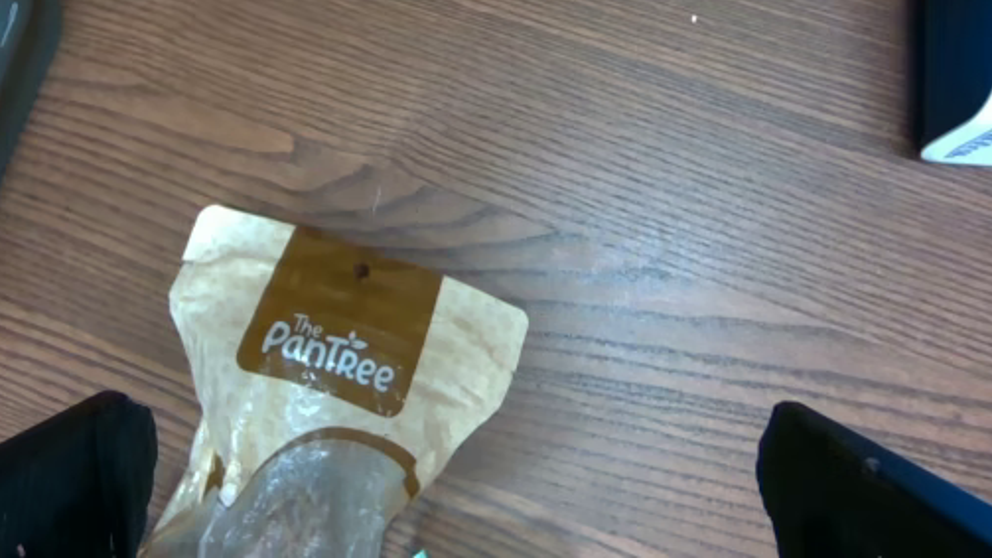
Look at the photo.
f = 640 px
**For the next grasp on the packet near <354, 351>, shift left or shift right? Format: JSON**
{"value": "left"}

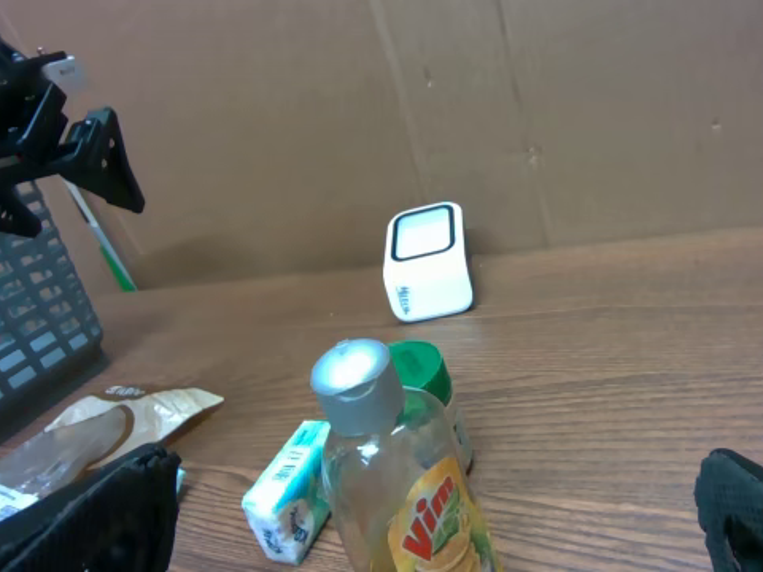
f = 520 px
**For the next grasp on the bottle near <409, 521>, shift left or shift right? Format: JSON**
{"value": "left"}

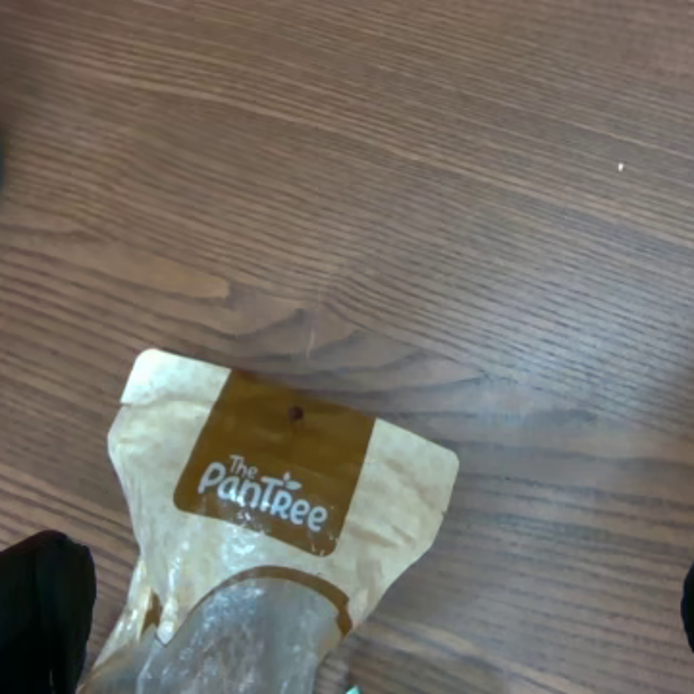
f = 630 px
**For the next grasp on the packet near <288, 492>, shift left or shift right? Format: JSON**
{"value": "left"}

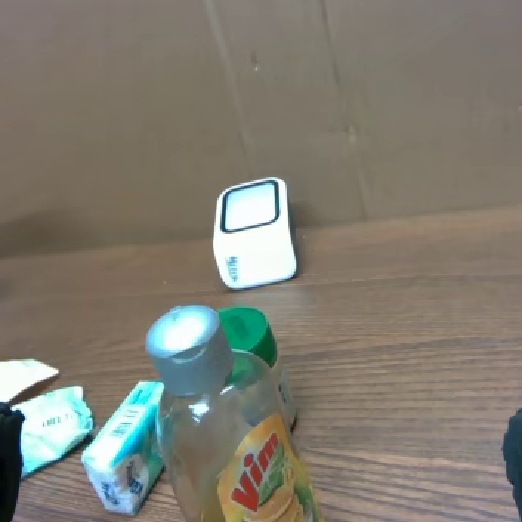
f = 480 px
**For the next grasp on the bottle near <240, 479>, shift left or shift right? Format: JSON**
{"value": "left"}

